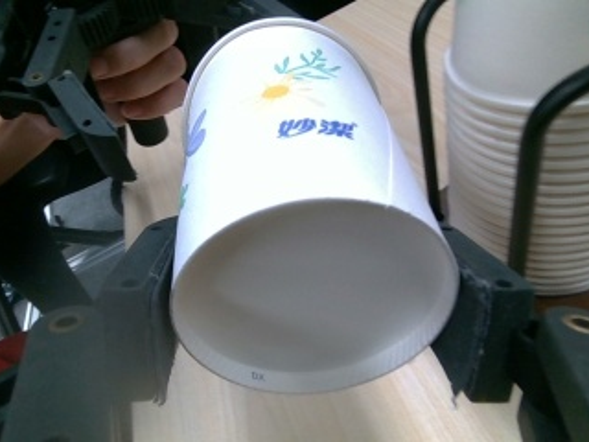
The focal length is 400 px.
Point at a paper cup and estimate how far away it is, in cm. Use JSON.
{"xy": [317, 280], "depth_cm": 6.3}
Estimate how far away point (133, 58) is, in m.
0.20
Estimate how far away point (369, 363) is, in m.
0.08
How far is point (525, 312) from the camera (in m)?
0.06
